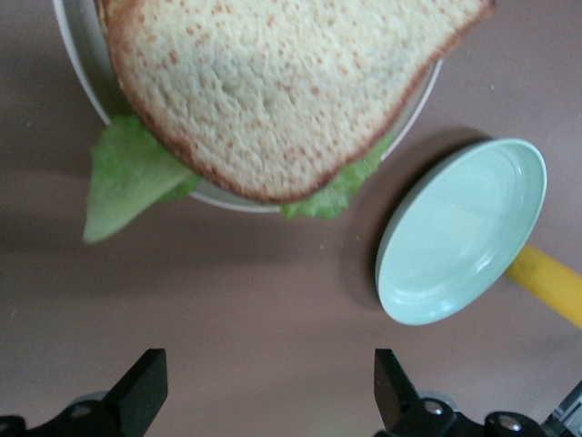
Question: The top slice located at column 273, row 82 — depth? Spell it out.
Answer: One hundred thirty millimetres.

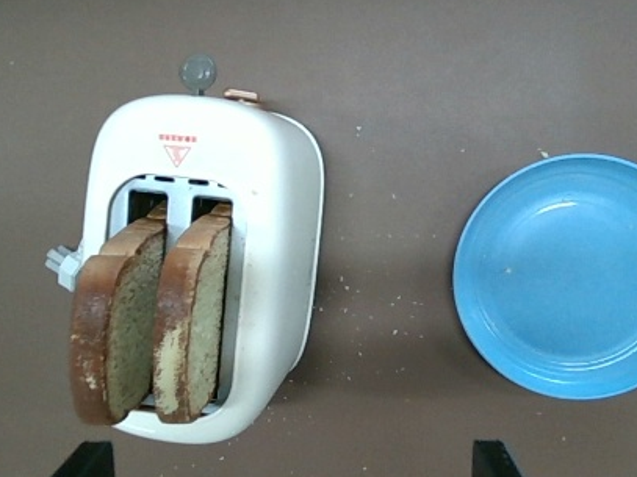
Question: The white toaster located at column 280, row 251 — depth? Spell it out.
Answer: Three hundred seventy-five millimetres.

